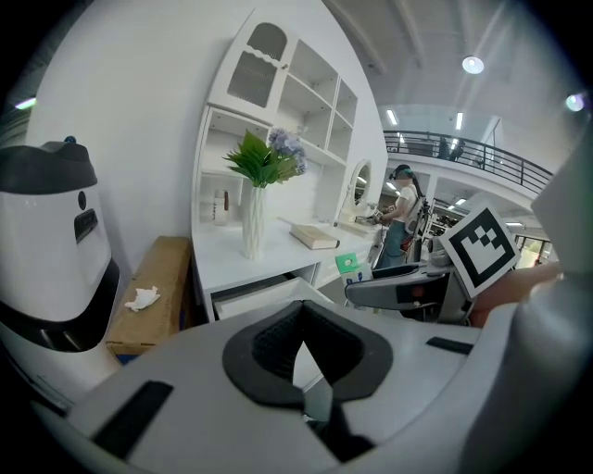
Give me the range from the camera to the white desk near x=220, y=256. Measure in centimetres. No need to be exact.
The estimated depth of the white desk near x=220, y=256 from the camera is 38 centimetres.
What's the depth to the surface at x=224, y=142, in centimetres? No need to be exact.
From where the picture was taken, the surface at x=224, y=142 is about 61 centimetres away.
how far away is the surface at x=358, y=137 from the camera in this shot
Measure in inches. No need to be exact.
The estimated depth of the surface at x=358, y=137 from the camera is 55 inches.
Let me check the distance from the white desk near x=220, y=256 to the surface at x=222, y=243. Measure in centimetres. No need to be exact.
Going straight from the white desk near x=220, y=256 to the surface at x=222, y=243 covers 9 centimetres.
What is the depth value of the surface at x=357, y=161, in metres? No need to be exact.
From the lens, the surface at x=357, y=161 is about 1.56 metres away.
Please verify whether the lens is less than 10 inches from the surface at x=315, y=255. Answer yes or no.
No.
